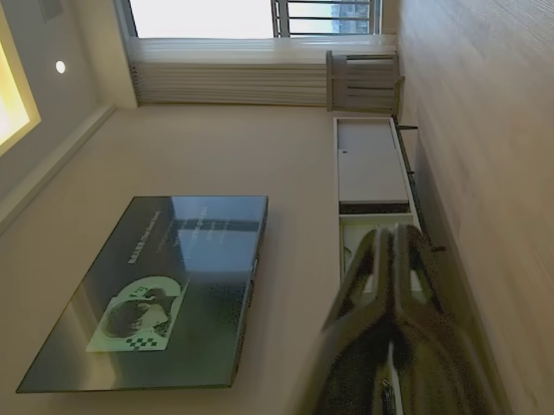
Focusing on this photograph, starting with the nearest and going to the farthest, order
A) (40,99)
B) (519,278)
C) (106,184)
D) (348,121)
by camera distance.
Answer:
(519,278), (348,121), (106,184), (40,99)

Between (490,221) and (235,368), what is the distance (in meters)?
1.085

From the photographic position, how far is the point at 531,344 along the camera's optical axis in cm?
124.9

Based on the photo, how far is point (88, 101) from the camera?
455.2cm

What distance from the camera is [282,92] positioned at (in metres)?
4.096

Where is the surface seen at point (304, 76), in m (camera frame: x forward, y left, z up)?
(3.950, -0.220, 1.049)

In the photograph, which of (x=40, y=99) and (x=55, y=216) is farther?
(x=40, y=99)

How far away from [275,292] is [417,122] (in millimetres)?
1344

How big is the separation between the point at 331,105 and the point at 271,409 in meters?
2.515

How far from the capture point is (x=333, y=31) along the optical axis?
4143mm

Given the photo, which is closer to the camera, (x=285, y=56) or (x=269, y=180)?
(x=269, y=180)

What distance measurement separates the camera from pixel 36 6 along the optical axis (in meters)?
3.970

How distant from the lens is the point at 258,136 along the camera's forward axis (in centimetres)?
370.0

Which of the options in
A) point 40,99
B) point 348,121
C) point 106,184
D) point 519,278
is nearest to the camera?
point 519,278

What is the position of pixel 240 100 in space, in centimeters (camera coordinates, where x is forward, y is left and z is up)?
(424.5, 29.9, 89.7)

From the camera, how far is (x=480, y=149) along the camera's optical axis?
1.609 metres

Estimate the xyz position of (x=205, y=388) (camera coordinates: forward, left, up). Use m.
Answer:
(1.939, 0.243, -0.648)

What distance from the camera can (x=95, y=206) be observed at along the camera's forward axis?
3244 millimetres

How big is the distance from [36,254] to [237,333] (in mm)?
1419

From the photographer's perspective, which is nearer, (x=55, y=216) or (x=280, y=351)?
(x=280, y=351)

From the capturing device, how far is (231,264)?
7.925ft

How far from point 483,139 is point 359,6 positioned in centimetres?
277.6

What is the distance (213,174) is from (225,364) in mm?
1600
